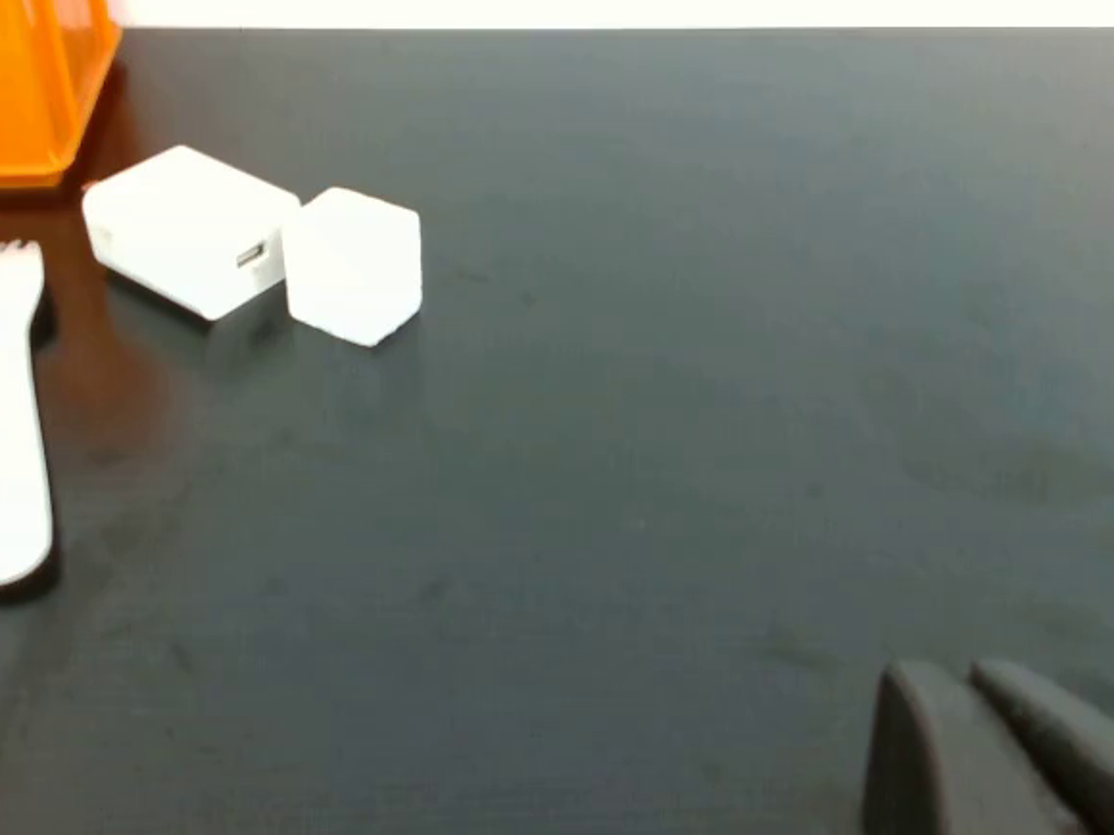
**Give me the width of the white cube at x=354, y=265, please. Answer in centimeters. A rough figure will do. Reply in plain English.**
The real-world width of the white cube at x=354, y=265 is close to 4 cm.

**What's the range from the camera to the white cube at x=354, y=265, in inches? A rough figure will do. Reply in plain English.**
The white cube at x=354, y=265 has a depth from the camera of 14 in.

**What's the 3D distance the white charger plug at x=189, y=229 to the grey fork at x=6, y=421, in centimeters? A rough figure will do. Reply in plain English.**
A string stretched from the white charger plug at x=189, y=229 to the grey fork at x=6, y=421 would measure 8 cm.

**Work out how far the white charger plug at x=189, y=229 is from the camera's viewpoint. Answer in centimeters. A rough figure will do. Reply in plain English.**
Measured from the camera, the white charger plug at x=189, y=229 is 36 cm away.

